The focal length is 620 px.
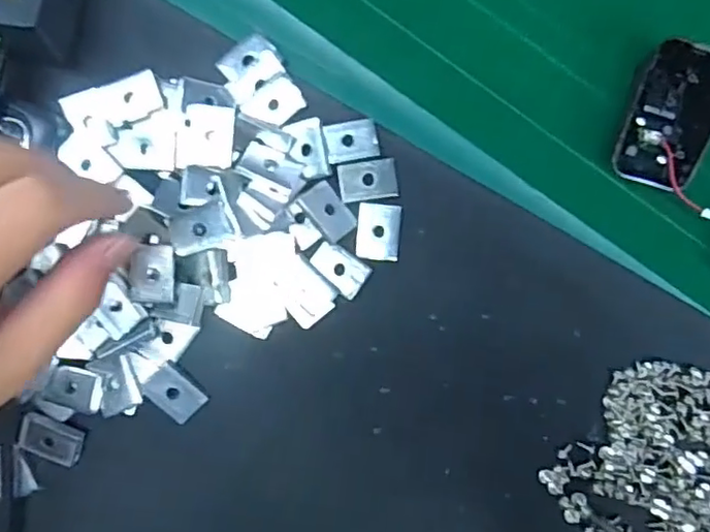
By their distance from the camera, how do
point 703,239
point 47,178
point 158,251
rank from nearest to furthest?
1. point 47,178
2. point 158,251
3. point 703,239

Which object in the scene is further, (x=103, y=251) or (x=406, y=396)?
(x=406, y=396)

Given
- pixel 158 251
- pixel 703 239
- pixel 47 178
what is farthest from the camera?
pixel 703 239

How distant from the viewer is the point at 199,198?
0.987ft

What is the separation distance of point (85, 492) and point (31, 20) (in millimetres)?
223

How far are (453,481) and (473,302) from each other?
0.304 ft

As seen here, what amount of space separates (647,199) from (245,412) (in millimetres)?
246

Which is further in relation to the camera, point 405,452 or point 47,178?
point 405,452

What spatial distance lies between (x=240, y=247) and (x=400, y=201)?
0.08 metres

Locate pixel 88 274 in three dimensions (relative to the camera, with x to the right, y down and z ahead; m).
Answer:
(-0.092, 0.003, 0.215)

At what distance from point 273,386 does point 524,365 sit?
0.425 feet

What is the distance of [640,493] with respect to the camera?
0.32 m

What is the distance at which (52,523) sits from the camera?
313 mm

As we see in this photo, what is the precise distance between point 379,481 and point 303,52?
8.72 inches

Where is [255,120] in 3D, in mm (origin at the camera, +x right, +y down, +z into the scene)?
(-48, -71, 302)

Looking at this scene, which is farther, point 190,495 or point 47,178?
point 190,495

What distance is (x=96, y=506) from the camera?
31.5cm

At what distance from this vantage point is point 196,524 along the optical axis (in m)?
0.32

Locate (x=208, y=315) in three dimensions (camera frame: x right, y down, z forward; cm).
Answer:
(-7.2, 2.5, 30.9)

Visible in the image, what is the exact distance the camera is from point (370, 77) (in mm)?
316

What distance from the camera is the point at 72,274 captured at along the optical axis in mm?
211

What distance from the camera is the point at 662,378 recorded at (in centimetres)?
31.6

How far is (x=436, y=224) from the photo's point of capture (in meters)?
0.31
